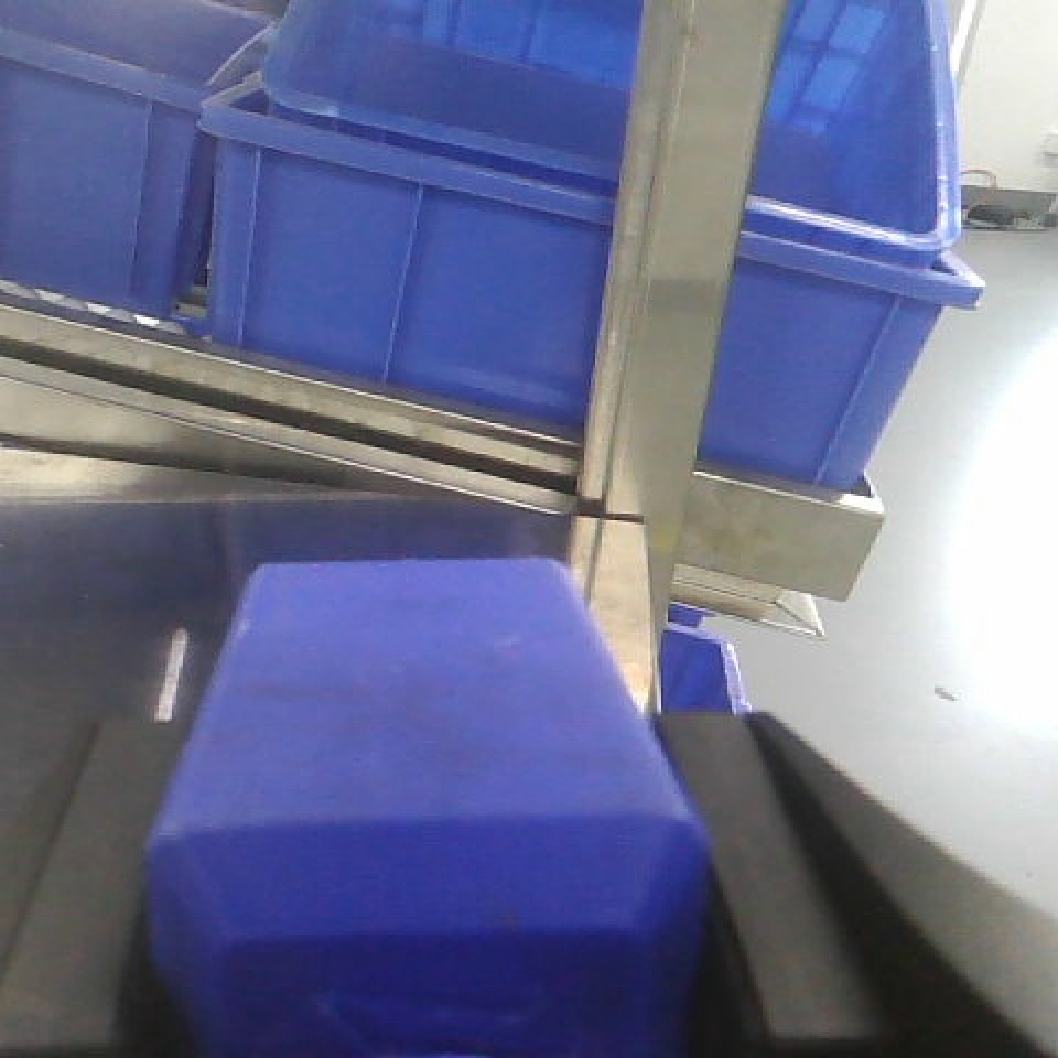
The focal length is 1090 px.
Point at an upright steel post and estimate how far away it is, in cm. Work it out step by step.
Pixel: (679, 265)
Opposite edges: (606, 291), (723, 314)
Apparent size = sqrt((723 - 606)**2 + (314 - 291)**2) = 119 px
Actual size ~ 6.6 cm
Depth = focal length * actual size / apparent size = 1090 * 6.6 / 119 = 60.5 cm
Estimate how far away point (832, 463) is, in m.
0.734
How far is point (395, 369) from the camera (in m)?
0.743
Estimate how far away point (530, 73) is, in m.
0.978
